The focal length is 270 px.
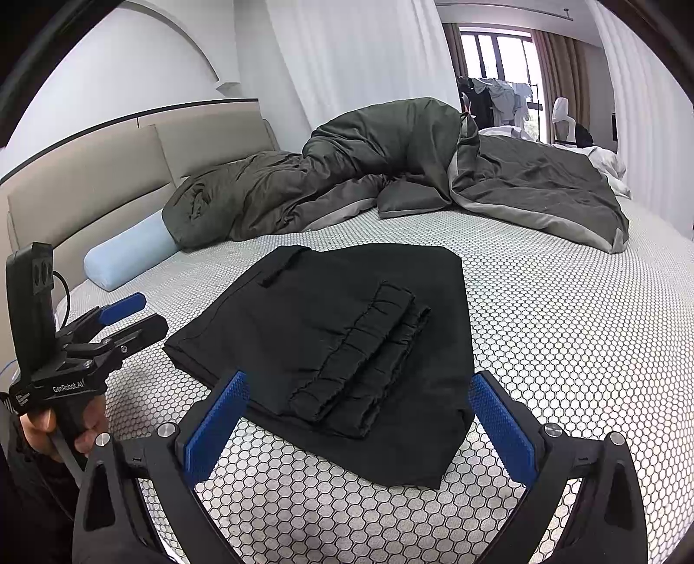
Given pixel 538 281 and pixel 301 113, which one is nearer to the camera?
pixel 538 281

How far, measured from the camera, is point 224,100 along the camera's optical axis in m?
1.31

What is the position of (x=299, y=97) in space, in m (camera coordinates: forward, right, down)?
(1.565, -0.419, -1.489)

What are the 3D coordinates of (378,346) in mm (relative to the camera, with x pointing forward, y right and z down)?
(205, 18, 39)

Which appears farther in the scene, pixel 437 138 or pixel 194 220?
pixel 194 220

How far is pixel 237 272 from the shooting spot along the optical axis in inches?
20.36

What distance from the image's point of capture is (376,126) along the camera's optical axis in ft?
2.26

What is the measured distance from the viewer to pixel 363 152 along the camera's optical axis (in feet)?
2.29

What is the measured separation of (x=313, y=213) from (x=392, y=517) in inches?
26.18

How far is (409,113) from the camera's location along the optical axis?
2.038 ft

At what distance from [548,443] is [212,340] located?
0.30 meters

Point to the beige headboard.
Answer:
(87, 187)

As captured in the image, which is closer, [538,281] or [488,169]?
[538,281]

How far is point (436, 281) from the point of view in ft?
0.89

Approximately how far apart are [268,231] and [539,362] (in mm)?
694

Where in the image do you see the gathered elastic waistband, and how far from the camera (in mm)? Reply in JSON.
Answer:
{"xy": [361, 357], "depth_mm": 199}

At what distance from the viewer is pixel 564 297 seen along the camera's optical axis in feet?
0.83

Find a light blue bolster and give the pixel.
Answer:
(126, 256)

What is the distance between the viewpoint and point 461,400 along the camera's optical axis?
0.565 ft

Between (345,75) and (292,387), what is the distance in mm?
2037
